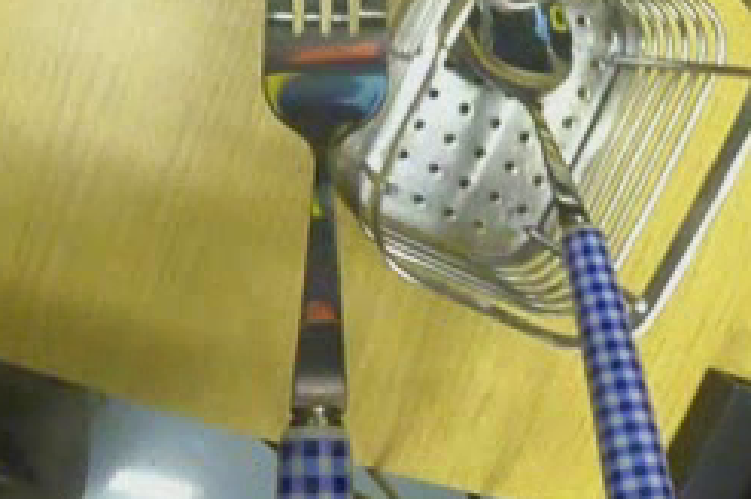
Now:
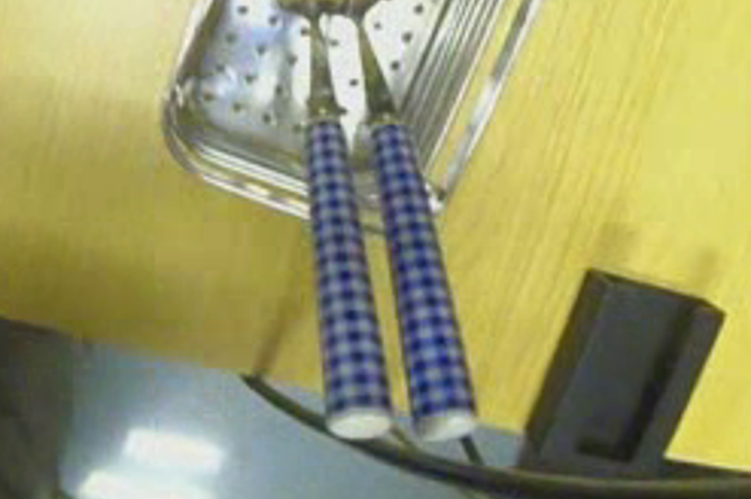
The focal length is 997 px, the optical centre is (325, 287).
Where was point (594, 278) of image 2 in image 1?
[715, 378]
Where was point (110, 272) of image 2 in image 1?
[231, 348]
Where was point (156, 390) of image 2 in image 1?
[162, 439]
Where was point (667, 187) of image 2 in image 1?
out of view
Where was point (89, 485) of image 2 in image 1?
out of view
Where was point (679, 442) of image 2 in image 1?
out of view
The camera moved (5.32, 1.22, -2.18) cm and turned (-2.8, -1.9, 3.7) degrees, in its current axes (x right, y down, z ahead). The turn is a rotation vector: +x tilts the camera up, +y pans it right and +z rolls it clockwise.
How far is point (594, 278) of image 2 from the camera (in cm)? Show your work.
Same point in image 1: (715, 378)
Lens distortion: too large to triangulate
Estimated depth ≈ 35.2 cm
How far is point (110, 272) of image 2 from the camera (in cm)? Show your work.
Same point in image 1: (231, 348)
Lens distortion: too large to triangulate
Estimated depth ≈ 34.7 cm
